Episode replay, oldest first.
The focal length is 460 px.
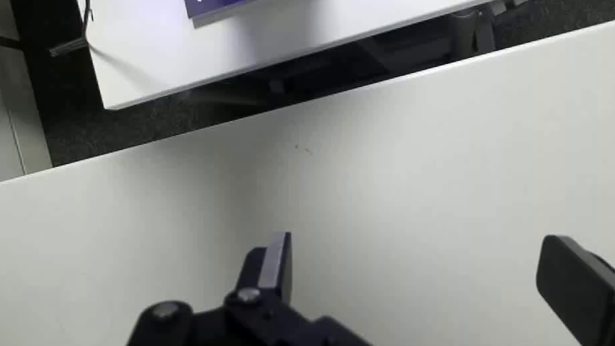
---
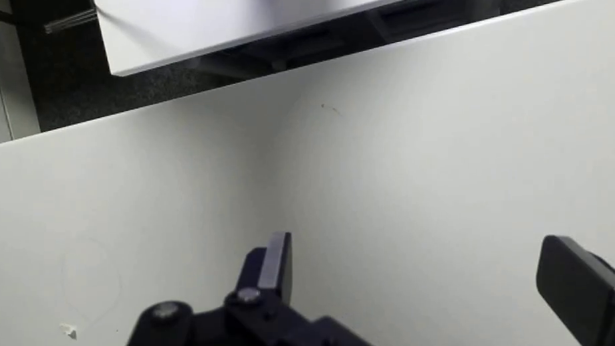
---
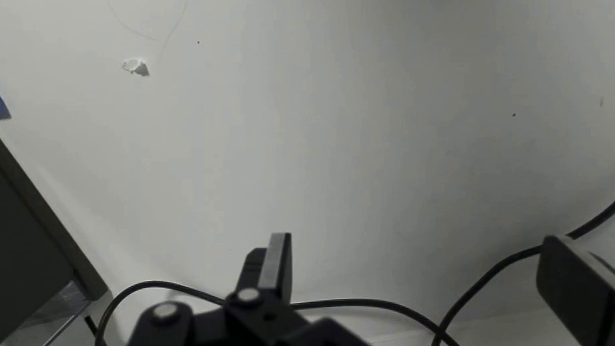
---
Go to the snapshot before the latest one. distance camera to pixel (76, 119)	159.4 cm
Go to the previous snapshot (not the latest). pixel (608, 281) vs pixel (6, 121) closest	pixel (608, 281)
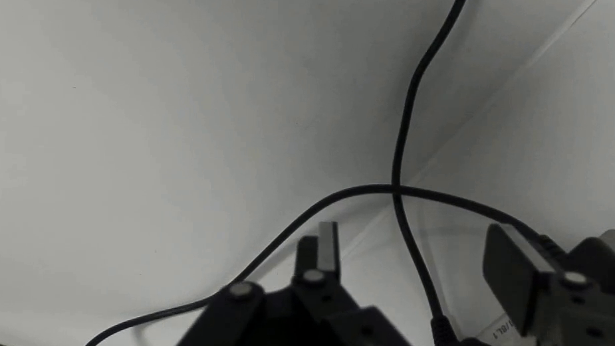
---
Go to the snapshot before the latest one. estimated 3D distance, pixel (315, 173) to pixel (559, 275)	28.2 cm
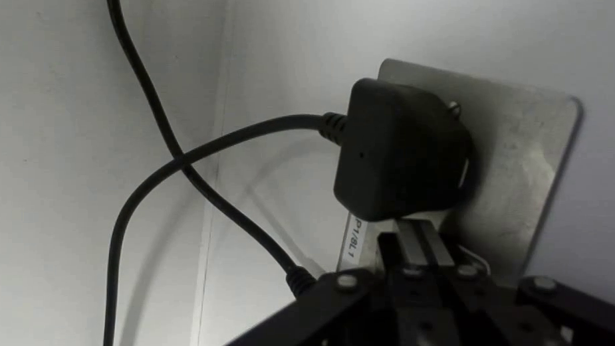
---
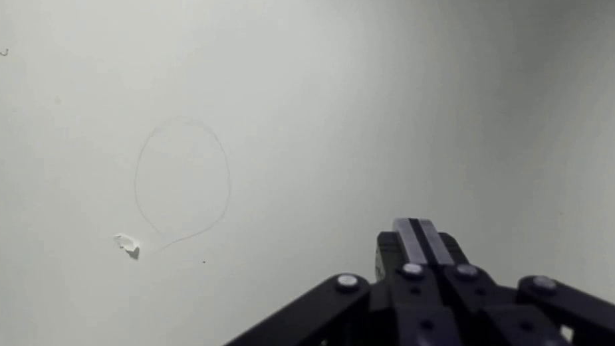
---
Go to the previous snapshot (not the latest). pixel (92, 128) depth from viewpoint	29.5 cm
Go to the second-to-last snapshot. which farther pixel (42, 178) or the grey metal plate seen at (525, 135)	pixel (42, 178)
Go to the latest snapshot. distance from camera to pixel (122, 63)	35.1 cm
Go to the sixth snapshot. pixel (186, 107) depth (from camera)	34.1 cm
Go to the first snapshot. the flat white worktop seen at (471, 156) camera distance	38.5 cm
